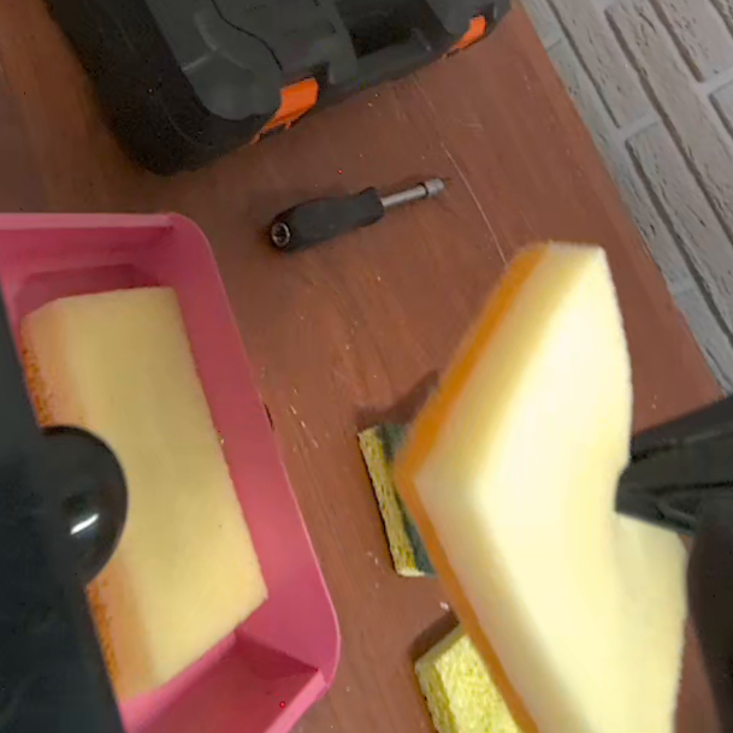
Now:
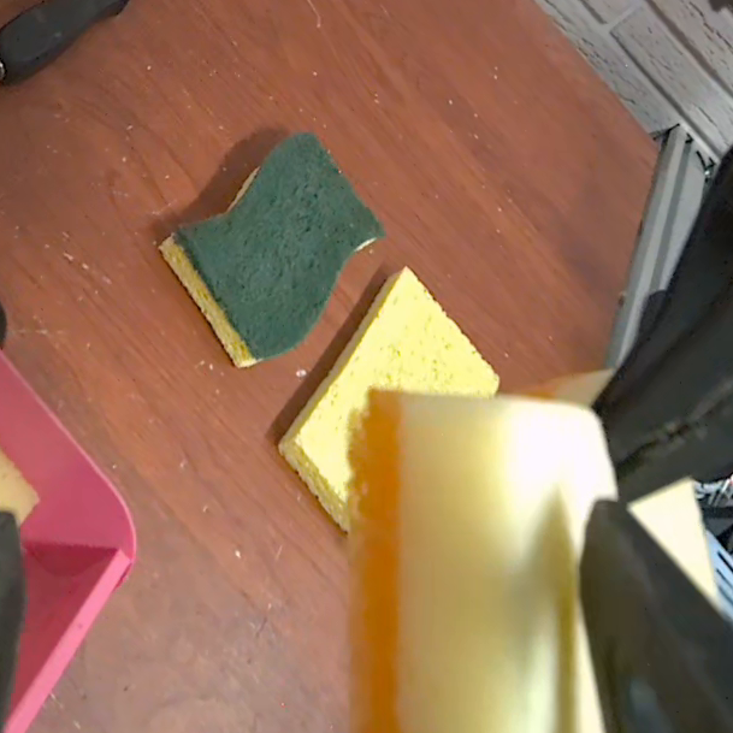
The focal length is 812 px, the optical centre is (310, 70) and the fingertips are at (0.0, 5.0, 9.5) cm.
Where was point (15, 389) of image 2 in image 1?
[278, 486]
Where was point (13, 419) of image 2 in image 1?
[267, 515]
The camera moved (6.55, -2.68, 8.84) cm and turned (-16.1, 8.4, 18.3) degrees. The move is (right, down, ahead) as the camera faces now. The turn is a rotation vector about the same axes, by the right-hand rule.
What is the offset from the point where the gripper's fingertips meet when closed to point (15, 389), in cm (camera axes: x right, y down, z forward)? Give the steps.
Same point in image 1: (278, 486)
Lens distortion: small
Without the rotation = (278, 486) rotated by (16.1, -8.4, -18.3) degrees = (254, 241)
Shift in x = 254 - 15 = 239 px
Pixels from centre = 254 - 310 = -56 px
Depth = (focal length · move right - pixels from centre · move ahead) / shift = (812 · 6.55 - (-56) · 8.84) / 239 = (5318.6 - (-495.04)) / 239 = 5813.64 / 239 = 24.3 cm
Right of the camera ≈ -8.9 cm
Down from the camera ≈ 8.9 cm
From the fingertips = (right, down, depth) - fingertips = (-8.9, 8.9, 24.3) - (0.0, 5.0, 9.5) = (-8.9, 3.9, 14.8) cm
Between the fingers? no
